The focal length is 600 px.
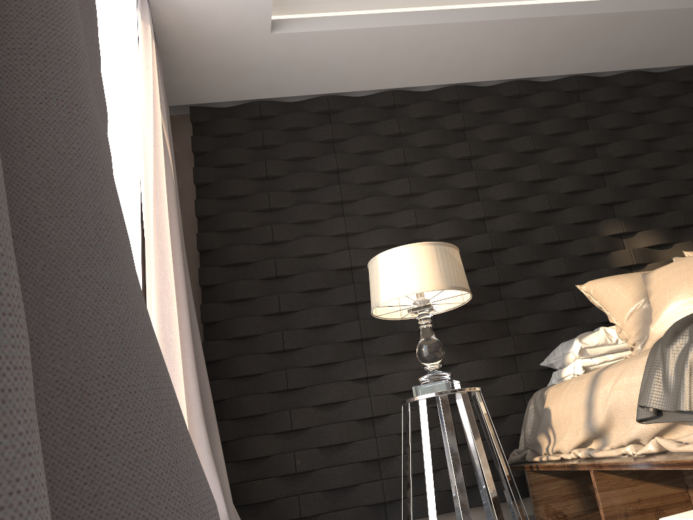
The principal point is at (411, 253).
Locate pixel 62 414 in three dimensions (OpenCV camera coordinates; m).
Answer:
(-0.20, 0.09, 0.34)

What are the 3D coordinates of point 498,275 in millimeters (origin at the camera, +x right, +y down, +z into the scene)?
(478, 121, 3293)

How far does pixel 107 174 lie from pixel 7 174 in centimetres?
6

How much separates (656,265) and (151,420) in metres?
3.44

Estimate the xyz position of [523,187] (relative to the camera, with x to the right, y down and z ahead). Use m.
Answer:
(0.66, -0.39, 3.51)

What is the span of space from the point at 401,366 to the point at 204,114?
6.04ft

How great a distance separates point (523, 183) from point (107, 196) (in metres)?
3.26

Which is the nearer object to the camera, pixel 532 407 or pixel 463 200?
pixel 532 407

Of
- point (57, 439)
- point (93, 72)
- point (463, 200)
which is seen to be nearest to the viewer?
point (57, 439)

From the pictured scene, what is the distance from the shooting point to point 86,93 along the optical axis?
16.8 inches

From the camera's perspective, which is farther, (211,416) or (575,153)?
(575,153)

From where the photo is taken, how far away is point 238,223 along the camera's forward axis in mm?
3237

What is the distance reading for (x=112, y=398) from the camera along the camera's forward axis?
35 centimetres

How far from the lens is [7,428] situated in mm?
211

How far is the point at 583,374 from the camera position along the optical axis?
2.54 metres

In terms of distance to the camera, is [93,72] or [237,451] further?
[237,451]

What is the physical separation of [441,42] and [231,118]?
1.28 metres

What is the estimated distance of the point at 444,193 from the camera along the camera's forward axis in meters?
3.43

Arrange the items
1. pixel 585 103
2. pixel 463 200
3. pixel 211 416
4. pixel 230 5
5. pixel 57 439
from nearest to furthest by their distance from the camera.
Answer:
pixel 57 439, pixel 211 416, pixel 230 5, pixel 463 200, pixel 585 103

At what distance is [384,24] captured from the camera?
10.2 feet

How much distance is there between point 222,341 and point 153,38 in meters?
1.47

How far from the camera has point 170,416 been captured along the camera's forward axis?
14.9 inches

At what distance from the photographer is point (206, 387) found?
2668mm
